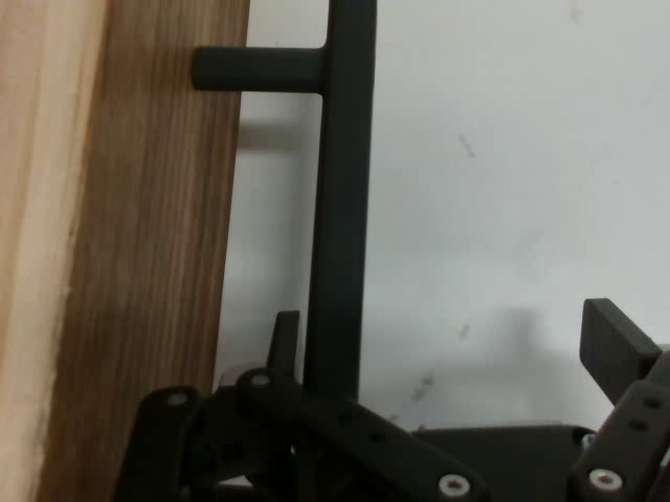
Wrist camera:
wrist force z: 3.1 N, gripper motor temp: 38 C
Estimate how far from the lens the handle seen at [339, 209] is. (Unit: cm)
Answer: 16.2 cm
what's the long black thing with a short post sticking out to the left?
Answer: a bar-style handle
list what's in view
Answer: A black bar handle, a wooden piece with a brown side, a whitish scuffed surface and a black gripper.
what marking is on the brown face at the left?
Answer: streaky wood grain
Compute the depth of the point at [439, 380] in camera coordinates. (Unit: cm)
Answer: 21.3 cm
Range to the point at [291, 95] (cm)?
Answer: 24.3 cm
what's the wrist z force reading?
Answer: 3.1 N
